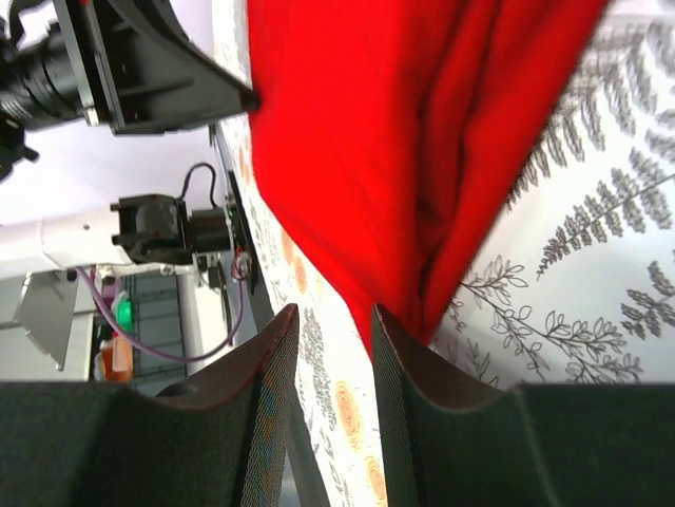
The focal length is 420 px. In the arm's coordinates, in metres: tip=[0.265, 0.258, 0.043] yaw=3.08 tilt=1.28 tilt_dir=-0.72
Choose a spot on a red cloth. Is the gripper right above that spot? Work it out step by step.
Red cloth: pixel (399, 121)
Going straight down, the gripper lands at: (405, 301)
Gap right in the picture: about 0.032 m
Gap up in the picture: about 0.063 m
Picture right, in the arm's axes = (cos(yaw), sin(yaw)) = (cos(3.08), sin(3.08)) = (-0.998, 0.062)
Picture up, in the arm's axes = (-sin(yaw), cos(yaw)) = (-0.062, -0.998)
Move = gap right * picture right + gap up * picture up = 0.032 * (-0.998, 0.062) + 0.063 * (-0.062, -0.998) = (-0.036, -0.061) m
Goal = tip + move = (0.265, 0.258) + (-0.036, -0.061) = (0.229, 0.197) m
Length of the move = sqrt((-0.036)^2 + (-0.061)^2) = 0.071 m
Lined up (within 0.02 m)? 0.071 >= 0.02, so no
